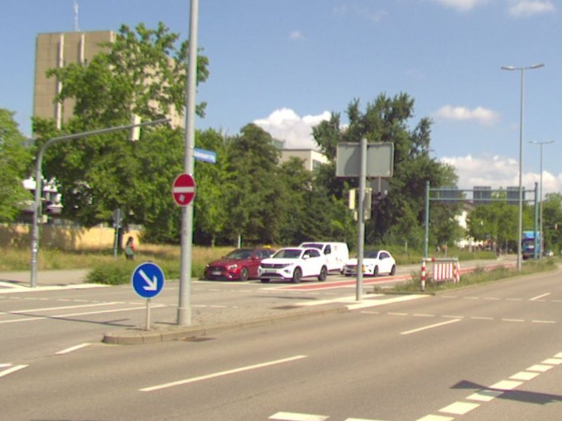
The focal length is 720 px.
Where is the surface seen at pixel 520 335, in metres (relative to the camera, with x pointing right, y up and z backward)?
(4.13, -2.10, -11.83)

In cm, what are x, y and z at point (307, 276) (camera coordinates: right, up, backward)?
(132, -286, -3208)

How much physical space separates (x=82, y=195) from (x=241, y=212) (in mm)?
13592

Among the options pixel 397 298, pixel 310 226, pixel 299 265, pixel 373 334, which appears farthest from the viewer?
pixel 310 226

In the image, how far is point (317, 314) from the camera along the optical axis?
1589 cm

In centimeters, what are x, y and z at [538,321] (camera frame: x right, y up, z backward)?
(541, -227, -1435)

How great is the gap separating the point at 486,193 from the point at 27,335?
5977cm

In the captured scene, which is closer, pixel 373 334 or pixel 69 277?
pixel 373 334

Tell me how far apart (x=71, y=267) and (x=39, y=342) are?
26241 mm

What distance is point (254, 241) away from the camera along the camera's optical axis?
6101 cm

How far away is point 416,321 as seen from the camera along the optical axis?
1449 cm

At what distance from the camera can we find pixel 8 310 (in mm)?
18363

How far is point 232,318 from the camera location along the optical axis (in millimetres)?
13891

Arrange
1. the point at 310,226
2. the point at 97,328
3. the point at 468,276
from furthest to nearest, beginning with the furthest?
the point at 310,226
the point at 468,276
the point at 97,328

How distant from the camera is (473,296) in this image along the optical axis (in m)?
22.4

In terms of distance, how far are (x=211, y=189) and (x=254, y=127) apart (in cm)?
1328

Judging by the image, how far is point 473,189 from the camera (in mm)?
67702

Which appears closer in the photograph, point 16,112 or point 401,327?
point 401,327

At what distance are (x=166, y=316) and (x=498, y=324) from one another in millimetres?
7194

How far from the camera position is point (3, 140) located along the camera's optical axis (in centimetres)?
3047

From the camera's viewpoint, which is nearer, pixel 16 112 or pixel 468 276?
pixel 468 276

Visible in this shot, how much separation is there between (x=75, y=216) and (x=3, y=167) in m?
16.6

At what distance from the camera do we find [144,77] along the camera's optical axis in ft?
162
